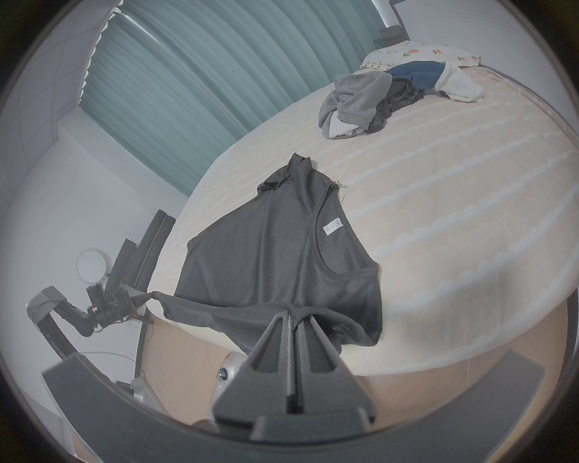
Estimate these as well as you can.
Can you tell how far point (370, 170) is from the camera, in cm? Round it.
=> About 27 centimetres.
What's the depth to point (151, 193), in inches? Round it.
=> The depth is 74 inches.
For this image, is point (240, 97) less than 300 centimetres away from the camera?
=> yes
